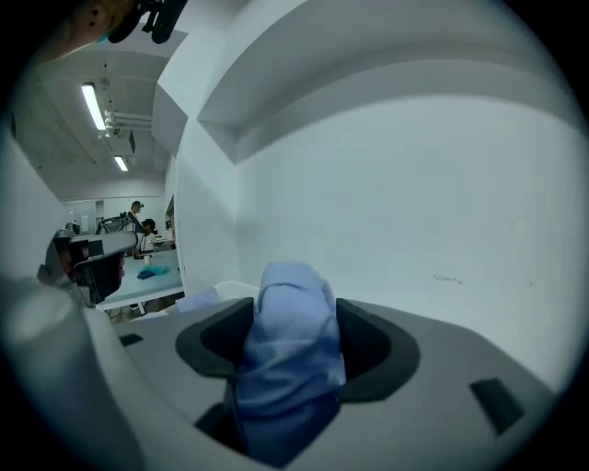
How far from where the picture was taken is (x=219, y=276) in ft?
1.47

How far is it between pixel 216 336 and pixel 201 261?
1.434ft

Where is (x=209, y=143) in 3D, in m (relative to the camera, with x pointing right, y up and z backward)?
(-0.290, 0.306, -0.381)

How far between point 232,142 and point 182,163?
19.9cm

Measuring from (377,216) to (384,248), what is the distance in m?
0.05

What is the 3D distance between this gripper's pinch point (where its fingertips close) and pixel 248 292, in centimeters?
22.5

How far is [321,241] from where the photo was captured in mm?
273

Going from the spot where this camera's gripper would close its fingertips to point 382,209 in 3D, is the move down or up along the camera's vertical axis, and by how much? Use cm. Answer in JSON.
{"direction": "up", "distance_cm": 9.2}

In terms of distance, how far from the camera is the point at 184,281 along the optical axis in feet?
1.19

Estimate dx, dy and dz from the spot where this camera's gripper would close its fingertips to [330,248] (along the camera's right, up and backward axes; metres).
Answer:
(0.076, 0.024, -0.155)

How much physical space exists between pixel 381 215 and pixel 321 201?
112 millimetres

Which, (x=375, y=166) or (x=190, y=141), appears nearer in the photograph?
(x=375, y=166)

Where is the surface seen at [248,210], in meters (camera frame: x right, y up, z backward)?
(-0.145, 0.075, -0.425)

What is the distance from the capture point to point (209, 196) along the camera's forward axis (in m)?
0.41

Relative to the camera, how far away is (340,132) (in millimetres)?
220

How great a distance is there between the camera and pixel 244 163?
0.42 m

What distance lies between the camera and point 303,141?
10.74 inches

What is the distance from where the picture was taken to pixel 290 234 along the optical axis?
1.063ft

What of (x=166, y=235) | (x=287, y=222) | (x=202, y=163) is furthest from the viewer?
(x=166, y=235)

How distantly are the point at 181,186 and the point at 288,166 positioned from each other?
0.33 meters

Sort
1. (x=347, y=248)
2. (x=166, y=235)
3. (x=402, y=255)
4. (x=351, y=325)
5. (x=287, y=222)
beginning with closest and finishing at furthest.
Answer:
(x=351, y=325) → (x=402, y=255) → (x=347, y=248) → (x=287, y=222) → (x=166, y=235)

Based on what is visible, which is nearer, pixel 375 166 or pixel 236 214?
pixel 375 166

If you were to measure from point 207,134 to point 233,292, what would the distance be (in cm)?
50.6

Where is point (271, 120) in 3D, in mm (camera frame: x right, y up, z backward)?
(-64, 320, -324)

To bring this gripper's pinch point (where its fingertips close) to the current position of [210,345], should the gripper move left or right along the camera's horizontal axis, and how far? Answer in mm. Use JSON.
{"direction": "left", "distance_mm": 32}

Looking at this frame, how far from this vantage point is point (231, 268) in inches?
18.86
